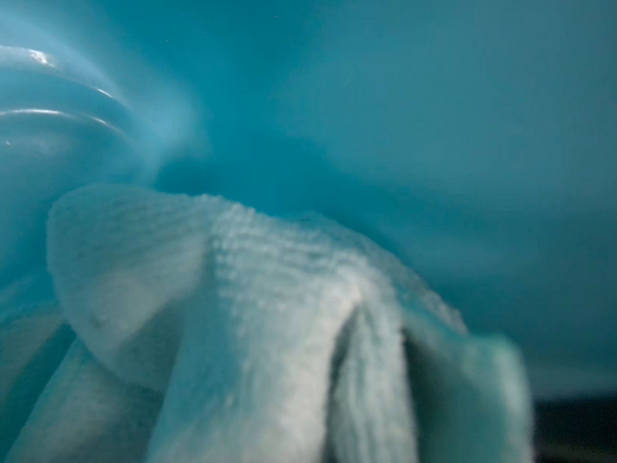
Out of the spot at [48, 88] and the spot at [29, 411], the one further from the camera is the spot at [48, 88].
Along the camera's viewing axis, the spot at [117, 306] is 6.7 cm out.
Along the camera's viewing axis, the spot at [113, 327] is 6.7 cm out.
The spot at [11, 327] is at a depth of 7.5 cm.
